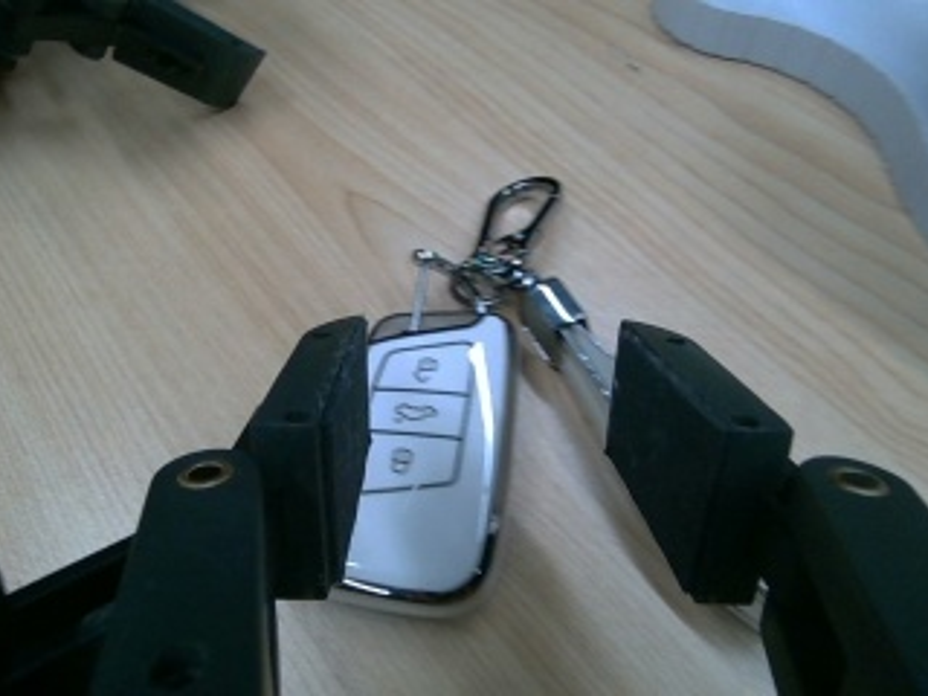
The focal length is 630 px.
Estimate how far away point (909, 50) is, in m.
0.189
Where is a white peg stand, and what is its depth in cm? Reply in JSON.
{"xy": [900, 56], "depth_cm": 18.8}
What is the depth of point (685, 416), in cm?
8.0
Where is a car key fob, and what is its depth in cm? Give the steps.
Location: (442, 363)
Endpoints: (413, 614), (449, 314)
Apparent size = √((449 − 413)² + (614 − 314)²) = 302 px
True size ≈ 6.5 cm
Distance from the camera = focal length × true size ÷ apparent size = 630 × 6.5 ÷ 302 = 13.6 cm
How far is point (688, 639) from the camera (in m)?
0.120
